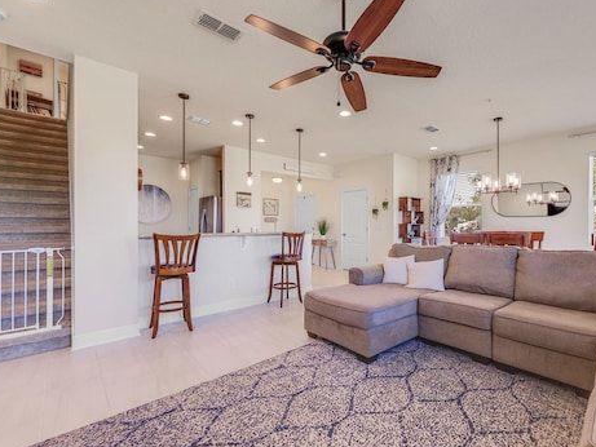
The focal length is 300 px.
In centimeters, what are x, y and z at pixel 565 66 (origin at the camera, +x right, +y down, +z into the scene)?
(267, -156, 275)

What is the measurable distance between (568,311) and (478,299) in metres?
0.64

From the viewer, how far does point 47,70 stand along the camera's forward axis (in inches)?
309

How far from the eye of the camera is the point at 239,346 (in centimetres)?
295

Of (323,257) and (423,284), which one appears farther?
(323,257)

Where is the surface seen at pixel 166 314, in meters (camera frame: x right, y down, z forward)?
(-1.50, 1.08, 3.74)

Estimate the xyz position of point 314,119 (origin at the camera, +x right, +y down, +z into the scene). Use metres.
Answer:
(0.29, -1.55, 4.58)

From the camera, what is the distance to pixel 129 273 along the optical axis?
333 centimetres

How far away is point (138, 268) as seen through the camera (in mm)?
3598

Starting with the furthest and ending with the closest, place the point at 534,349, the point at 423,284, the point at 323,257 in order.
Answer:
the point at 323,257, the point at 423,284, the point at 534,349

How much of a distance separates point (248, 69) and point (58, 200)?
3166 millimetres

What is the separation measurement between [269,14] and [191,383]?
282 centimetres

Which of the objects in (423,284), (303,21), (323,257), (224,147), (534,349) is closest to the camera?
(534,349)

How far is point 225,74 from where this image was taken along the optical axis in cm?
334

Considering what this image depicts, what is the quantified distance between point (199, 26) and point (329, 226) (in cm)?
586

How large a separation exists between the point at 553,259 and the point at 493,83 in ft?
6.66

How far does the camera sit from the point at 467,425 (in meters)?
1.62

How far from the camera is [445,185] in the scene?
634cm

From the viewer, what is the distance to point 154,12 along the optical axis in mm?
2453

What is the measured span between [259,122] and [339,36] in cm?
298

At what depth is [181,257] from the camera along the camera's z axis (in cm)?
342

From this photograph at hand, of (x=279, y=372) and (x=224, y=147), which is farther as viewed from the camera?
(x=224, y=147)
